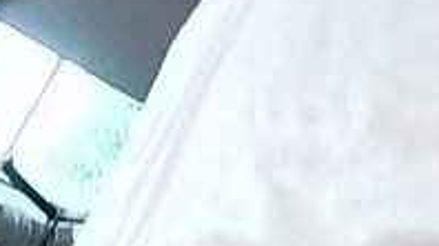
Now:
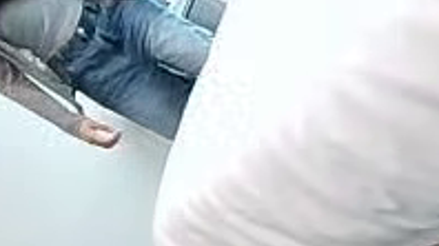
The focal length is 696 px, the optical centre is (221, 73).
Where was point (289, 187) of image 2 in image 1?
out of view
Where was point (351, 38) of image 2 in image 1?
out of view
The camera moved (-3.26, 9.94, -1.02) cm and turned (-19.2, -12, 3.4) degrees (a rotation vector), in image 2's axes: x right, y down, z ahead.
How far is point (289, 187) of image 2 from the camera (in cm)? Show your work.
Same point in image 1: out of view, so can't triangulate
Depth ≈ 58.3 cm
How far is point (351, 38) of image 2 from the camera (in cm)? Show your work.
Same point in image 1: out of view, so can't triangulate
Depth ≈ 46.9 cm
